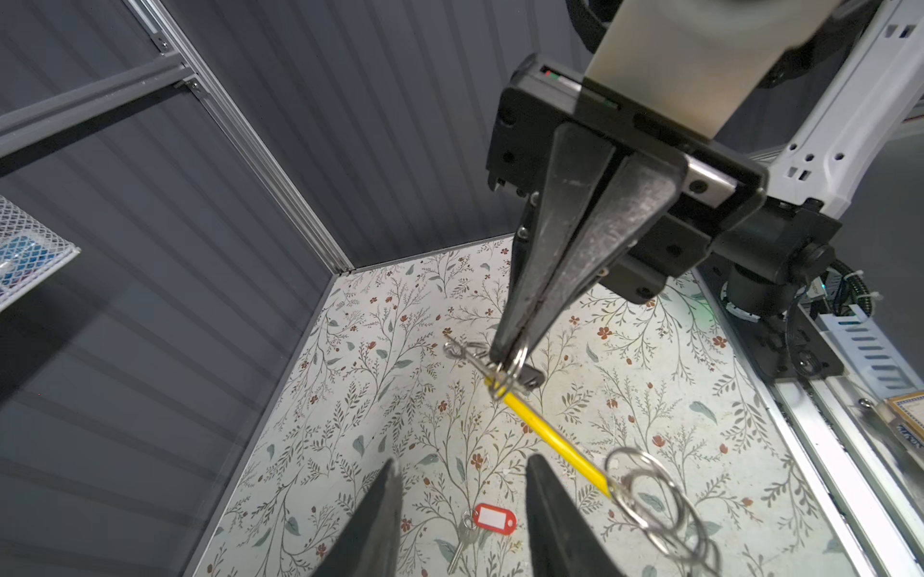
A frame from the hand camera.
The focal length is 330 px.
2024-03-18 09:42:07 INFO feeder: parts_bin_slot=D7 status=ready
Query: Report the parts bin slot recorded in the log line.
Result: The parts bin slot is D7.
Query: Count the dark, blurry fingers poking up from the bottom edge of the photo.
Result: Two fingers.
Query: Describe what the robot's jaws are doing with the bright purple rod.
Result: The rod is yellow, not purple, and the jaws appear to be gripping it near one end.
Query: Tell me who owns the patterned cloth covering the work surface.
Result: I can't tell who owns the cloth from a photo.
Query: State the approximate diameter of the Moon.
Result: The Moon is about 3,474 kilometres in diameter.
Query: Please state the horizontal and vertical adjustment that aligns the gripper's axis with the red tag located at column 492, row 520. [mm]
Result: Correction is 36 millimetres to the right and 284 millimetres down.
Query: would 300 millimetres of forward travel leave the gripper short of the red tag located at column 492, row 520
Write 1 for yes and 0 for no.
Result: 0
